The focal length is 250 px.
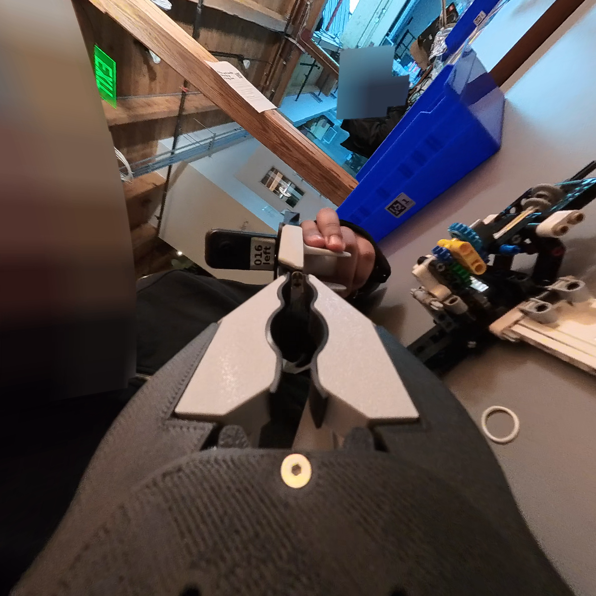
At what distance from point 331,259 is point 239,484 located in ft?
0.70

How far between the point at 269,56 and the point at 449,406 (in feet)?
21.84

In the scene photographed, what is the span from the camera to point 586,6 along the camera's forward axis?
0.35 m

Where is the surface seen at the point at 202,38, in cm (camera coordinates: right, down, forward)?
(-125.9, -342.4, 329.8)

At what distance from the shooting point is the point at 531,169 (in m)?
0.23

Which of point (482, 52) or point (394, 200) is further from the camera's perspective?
point (482, 52)

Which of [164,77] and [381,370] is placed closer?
[381,370]

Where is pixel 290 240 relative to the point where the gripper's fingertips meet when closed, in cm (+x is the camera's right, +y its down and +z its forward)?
(-0.6, -2.7, 3.0)

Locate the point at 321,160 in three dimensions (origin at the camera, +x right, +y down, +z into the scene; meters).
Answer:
(0.161, -0.946, 1.722)

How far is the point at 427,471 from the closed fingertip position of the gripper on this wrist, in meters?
0.12

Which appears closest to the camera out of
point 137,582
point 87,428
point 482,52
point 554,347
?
point 137,582

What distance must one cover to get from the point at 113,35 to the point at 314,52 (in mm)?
3629

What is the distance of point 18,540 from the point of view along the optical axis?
0.20m

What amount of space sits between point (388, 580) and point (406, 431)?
2.8 cm

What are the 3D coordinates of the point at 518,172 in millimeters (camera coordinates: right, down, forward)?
(215, -123, 244)

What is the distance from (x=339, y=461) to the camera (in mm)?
51

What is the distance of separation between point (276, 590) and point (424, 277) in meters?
0.16

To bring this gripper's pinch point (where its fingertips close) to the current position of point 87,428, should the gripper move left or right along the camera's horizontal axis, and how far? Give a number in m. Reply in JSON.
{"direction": "left", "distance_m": 0.215}

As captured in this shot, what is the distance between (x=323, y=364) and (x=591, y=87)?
37.1cm

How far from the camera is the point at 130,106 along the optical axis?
290.2 cm

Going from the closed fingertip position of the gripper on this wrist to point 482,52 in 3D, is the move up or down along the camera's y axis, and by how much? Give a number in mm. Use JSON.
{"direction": "up", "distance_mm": 619}

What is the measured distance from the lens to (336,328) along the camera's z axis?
9.2 centimetres

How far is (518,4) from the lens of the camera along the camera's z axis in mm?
654

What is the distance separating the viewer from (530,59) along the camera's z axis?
1.324 ft

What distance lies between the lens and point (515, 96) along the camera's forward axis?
1.191ft

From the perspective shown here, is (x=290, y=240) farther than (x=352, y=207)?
No

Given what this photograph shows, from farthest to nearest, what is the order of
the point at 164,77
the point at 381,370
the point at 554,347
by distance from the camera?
1. the point at 164,77
2. the point at 554,347
3. the point at 381,370
